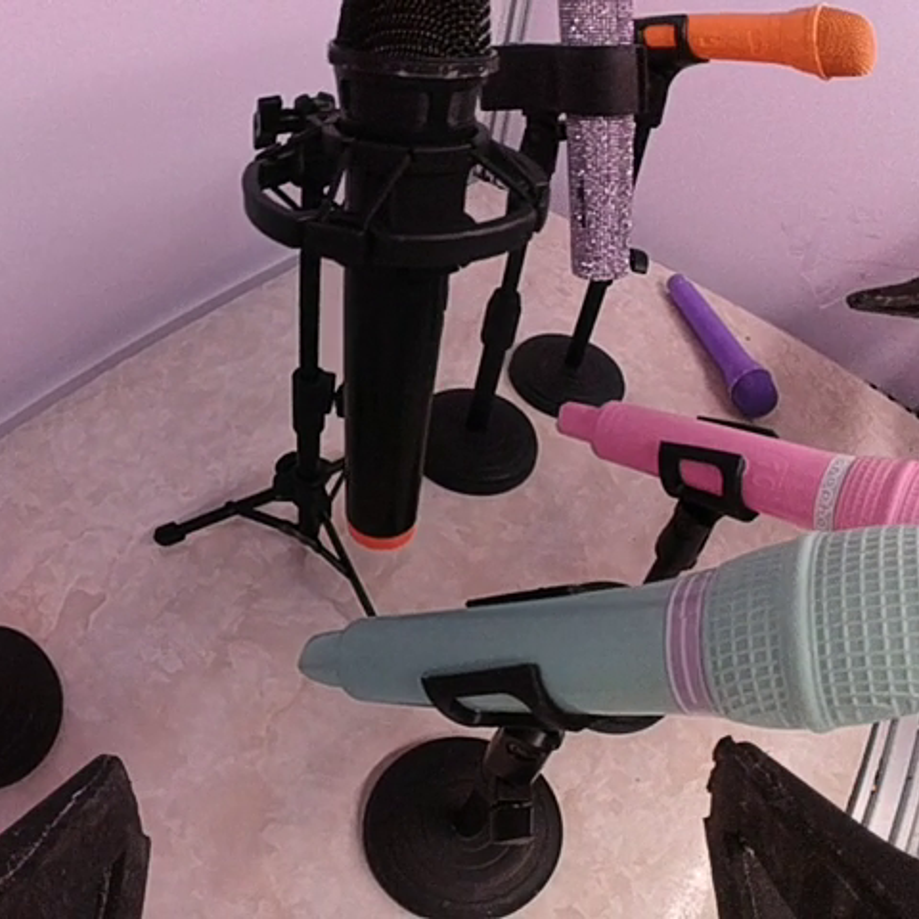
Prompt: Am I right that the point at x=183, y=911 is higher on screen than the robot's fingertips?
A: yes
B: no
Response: B

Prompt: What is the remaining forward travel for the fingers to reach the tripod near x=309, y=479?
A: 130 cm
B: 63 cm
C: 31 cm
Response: C

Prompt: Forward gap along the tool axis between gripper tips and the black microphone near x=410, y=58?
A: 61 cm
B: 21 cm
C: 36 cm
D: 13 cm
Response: D

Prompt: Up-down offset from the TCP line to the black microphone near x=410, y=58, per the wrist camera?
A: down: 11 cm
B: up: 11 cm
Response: B

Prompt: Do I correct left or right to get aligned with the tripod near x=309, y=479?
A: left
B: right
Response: A

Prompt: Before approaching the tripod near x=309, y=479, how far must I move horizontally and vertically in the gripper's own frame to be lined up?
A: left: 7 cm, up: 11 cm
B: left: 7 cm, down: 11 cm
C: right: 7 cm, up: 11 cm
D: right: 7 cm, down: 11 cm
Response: B

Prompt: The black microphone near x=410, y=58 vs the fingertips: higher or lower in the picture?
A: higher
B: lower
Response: A

